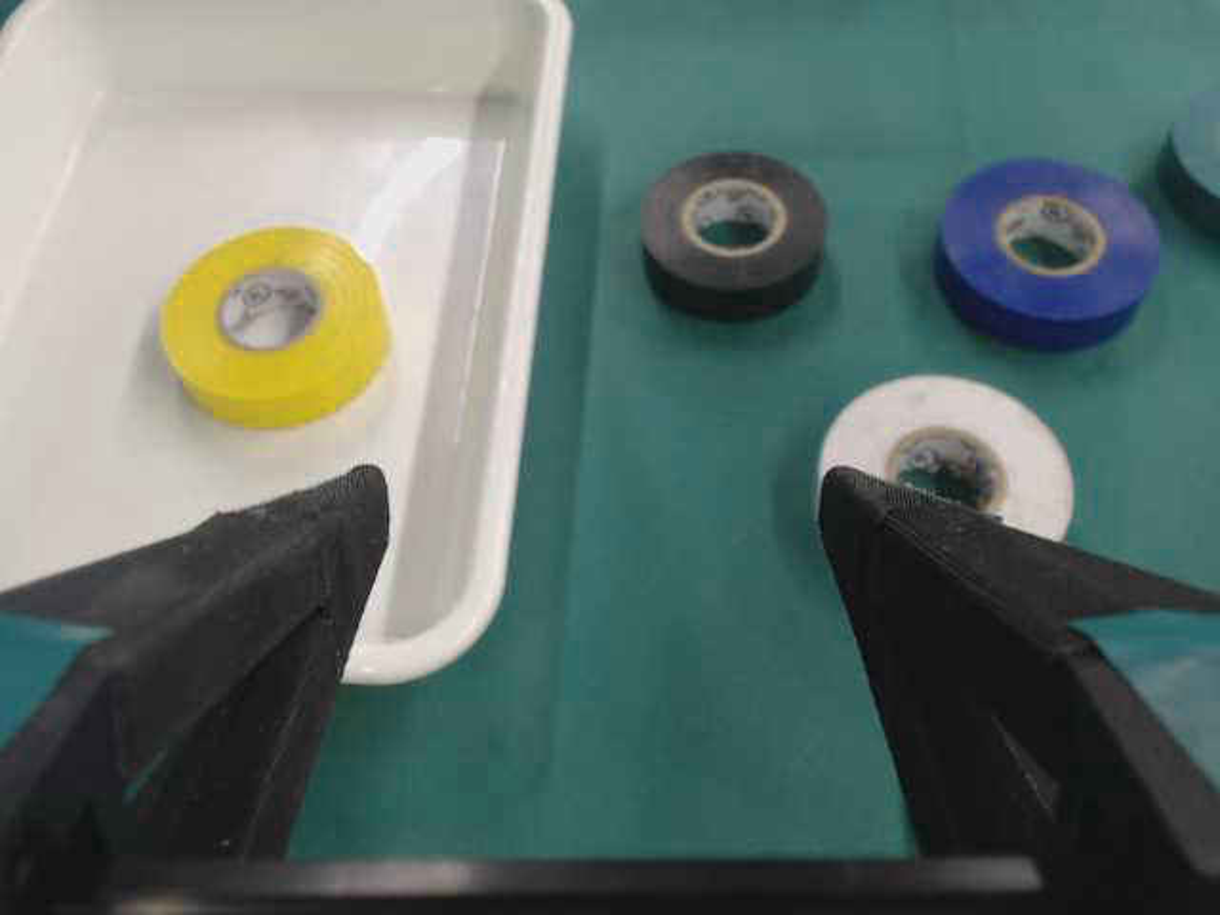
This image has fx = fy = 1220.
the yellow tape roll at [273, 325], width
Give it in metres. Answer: About 0.073 metres
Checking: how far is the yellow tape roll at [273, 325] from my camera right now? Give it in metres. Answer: About 0.429 metres
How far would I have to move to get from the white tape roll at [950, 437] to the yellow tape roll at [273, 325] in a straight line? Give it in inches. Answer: About 9.2 inches
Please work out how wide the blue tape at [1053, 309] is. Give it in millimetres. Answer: About 73 millimetres
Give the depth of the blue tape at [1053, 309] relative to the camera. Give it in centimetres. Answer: About 40.9 centimetres
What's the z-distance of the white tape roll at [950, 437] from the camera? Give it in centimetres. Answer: About 38.5 centimetres
